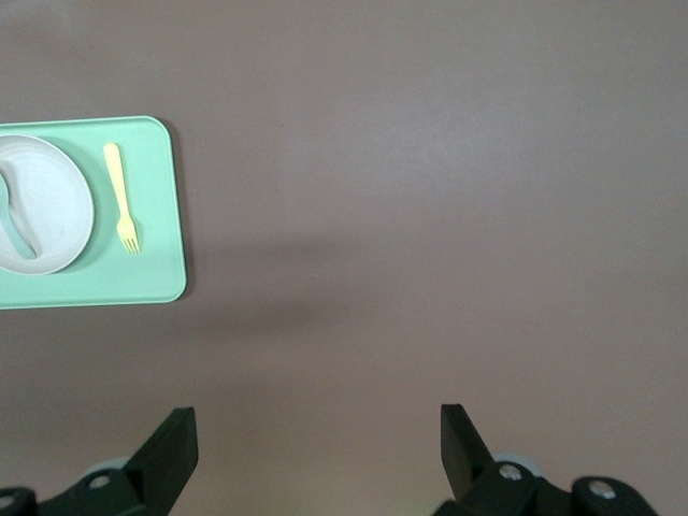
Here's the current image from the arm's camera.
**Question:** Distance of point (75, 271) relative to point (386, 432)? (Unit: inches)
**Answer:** Around 20.9 inches, point to point.

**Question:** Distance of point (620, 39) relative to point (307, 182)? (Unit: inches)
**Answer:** Around 17.9 inches, point to point.

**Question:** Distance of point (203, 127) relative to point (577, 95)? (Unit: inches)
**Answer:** Around 20.2 inches, point to point.

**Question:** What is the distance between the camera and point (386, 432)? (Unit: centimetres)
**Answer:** Roughly 64.9 centimetres.

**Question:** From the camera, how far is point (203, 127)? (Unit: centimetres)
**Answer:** About 57.8 centimetres.

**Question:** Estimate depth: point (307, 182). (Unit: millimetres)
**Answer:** Roughly 586 millimetres from the viewpoint.

